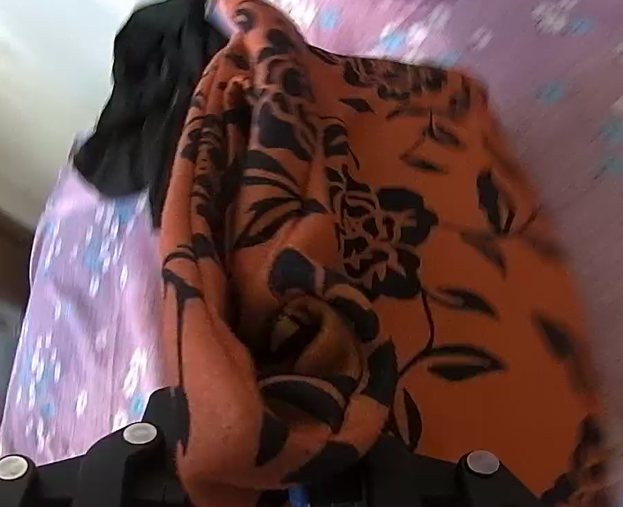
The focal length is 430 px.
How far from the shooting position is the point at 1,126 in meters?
0.810

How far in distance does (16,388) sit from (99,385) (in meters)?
0.236

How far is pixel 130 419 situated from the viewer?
0.350m

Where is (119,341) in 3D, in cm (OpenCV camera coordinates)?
(-20.1, 9.6, 41.7)

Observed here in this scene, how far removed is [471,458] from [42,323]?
63.0 cm

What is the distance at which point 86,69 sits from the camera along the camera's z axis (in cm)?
75.5

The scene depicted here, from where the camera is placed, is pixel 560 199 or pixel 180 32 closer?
pixel 560 199

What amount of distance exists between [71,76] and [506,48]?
840 millimetres

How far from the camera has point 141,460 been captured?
7.1cm

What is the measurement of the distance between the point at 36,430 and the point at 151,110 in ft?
1.424

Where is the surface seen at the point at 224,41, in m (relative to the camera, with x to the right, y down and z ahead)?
(-0.105, -0.274, 0.497)

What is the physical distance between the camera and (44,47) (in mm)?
685

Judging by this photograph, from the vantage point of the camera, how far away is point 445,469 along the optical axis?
0.076m

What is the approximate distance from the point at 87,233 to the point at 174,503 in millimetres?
594

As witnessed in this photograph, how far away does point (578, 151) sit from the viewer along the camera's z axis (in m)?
0.259

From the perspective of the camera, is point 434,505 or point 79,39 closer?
point 434,505

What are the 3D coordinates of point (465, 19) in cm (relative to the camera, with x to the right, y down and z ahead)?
(16.6, -23.1, 36.8)

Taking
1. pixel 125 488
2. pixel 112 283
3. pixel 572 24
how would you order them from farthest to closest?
pixel 112 283 > pixel 572 24 > pixel 125 488

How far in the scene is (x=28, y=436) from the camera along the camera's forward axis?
0.423 meters

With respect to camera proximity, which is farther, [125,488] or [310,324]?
[310,324]

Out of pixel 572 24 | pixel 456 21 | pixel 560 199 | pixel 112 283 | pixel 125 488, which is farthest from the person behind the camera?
pixel 112 283

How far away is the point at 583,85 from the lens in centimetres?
27.4

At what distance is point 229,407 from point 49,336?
1.864ft
